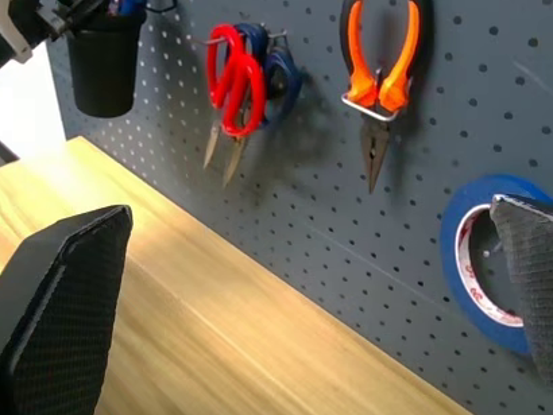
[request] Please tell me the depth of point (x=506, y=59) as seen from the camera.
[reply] Maybe 32.4 cm.
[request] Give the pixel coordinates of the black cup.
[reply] (x=104, y=64)
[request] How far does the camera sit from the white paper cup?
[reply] This image doesn't seem to have a white paper cup in it.
